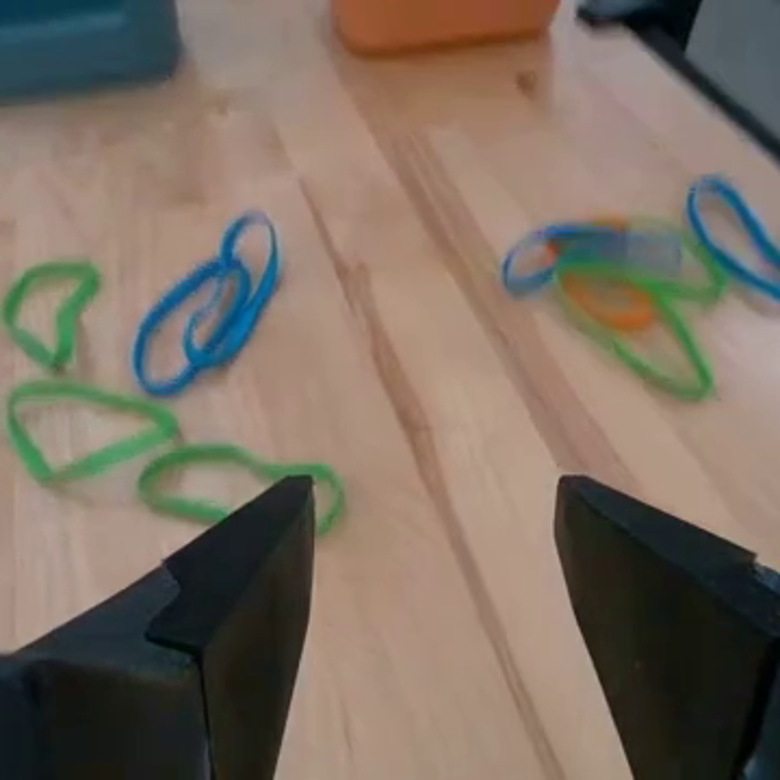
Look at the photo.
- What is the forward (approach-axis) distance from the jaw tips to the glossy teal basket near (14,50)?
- 33.0 cm
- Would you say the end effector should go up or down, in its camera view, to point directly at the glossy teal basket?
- up
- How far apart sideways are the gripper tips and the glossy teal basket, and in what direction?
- 21.1 cm left
